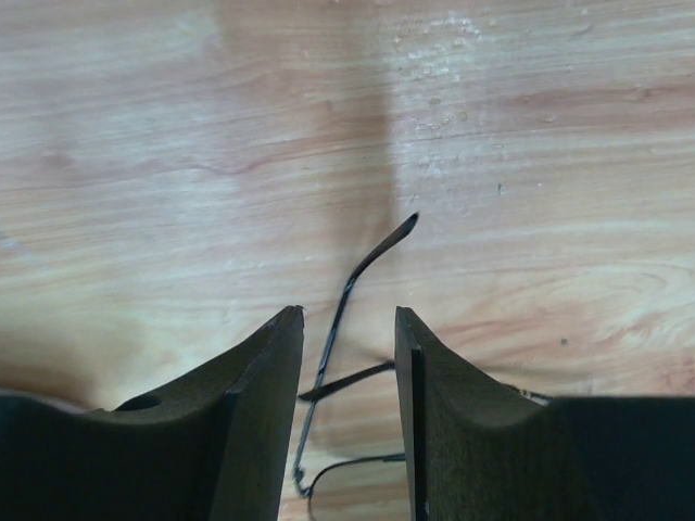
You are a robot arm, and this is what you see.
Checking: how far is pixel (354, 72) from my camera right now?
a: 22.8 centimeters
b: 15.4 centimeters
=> b
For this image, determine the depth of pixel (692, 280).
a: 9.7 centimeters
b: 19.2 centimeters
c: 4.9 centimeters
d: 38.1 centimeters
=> b
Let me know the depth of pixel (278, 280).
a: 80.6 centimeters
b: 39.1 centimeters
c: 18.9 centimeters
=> c
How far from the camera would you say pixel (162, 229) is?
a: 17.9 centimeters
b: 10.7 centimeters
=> a
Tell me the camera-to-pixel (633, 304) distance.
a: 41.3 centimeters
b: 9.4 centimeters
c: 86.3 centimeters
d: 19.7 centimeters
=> d
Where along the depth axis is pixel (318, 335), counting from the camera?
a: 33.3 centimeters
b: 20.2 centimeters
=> b
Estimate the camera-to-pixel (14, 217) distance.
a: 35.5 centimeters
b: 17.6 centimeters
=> b
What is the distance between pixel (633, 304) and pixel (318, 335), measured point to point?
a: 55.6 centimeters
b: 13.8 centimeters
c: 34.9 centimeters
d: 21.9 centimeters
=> b
